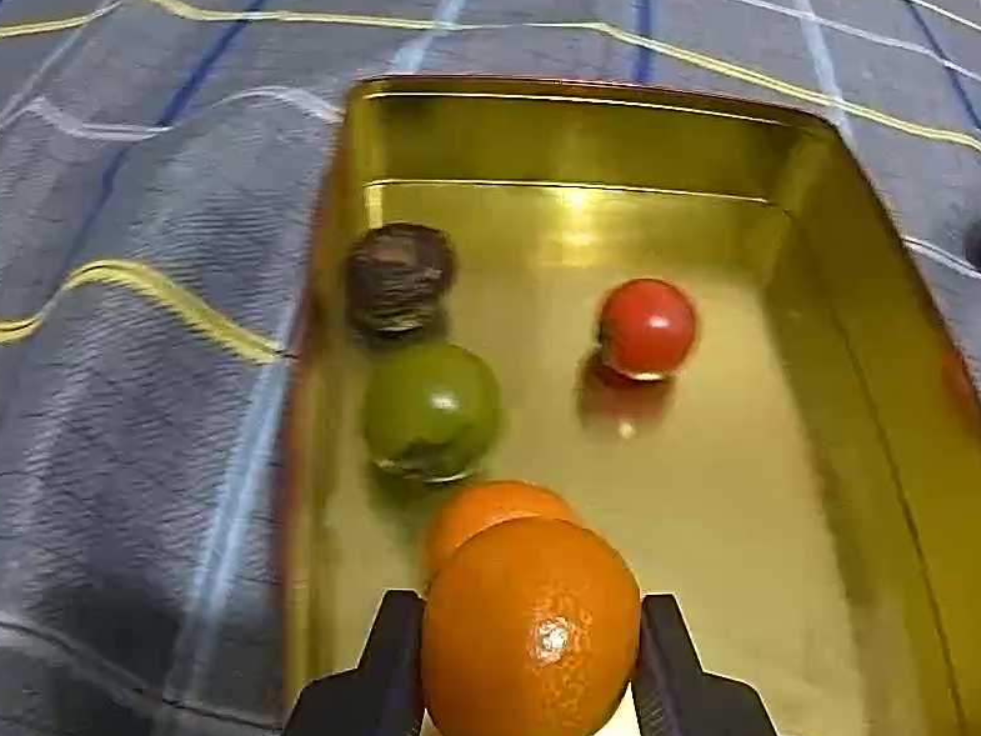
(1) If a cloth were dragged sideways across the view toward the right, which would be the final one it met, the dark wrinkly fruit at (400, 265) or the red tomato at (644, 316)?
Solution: the red tomato
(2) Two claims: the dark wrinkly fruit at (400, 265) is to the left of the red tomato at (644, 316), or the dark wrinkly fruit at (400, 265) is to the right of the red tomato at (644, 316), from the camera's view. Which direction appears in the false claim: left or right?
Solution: right
